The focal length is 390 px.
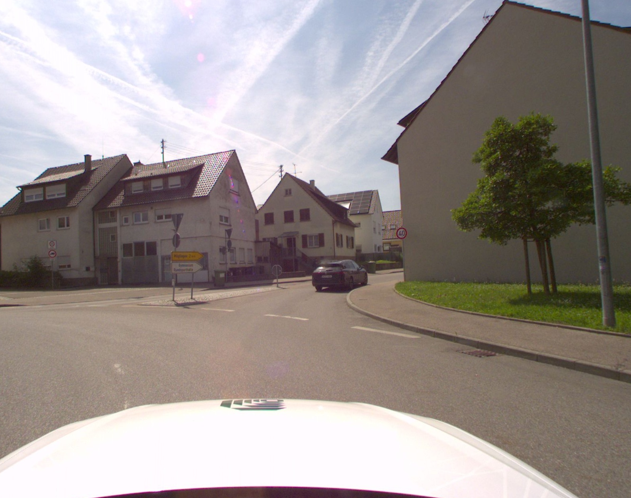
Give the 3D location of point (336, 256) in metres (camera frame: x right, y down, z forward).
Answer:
(1.76, 0.73, 39.72)

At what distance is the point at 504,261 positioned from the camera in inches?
696

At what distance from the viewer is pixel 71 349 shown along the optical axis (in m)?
6.11

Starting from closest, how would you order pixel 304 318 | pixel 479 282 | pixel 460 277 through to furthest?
pixel 304 318 < pixel 479 282 < pixel 460 277

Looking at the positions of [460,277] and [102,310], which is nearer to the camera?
[102,310]

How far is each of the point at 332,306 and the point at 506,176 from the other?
6.15 meters

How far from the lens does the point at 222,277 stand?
78.4 feet

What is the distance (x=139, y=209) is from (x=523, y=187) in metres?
25.8

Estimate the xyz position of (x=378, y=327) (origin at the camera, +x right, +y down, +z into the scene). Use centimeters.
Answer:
(132, 177, 914)

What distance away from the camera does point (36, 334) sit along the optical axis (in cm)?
733

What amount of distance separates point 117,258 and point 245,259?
1069 cm

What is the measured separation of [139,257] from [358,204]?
100 ft

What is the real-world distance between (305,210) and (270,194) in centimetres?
421

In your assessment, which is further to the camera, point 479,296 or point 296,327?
point 479,296

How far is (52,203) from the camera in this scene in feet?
92.3

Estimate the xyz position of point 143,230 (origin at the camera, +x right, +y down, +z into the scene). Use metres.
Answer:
(-13.49, -1.43, 28.25)

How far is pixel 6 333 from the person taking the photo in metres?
7.48

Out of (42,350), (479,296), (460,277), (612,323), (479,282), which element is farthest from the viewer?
(460,277)

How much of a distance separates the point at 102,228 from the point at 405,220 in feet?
77.1

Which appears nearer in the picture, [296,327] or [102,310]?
[296,327]

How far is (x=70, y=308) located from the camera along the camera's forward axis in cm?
1329

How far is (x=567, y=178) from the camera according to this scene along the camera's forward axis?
418 inches

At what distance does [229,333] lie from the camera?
26.3ft
